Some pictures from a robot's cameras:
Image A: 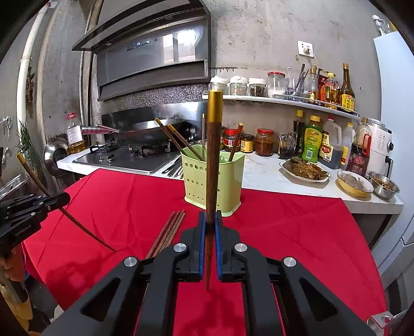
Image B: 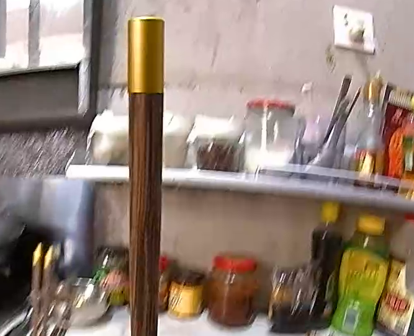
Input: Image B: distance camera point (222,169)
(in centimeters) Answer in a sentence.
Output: The range from the camera to point (222,169) is 65.3 centimeters.
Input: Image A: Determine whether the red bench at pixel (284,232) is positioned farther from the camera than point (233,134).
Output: no
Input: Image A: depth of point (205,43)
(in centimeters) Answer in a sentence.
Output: The photo places point (205,43) at a depth of 60.4 centimeters.
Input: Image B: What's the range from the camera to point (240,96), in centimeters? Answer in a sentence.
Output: Measured from the camera, point (240,96) is 74.8 centimeters away.
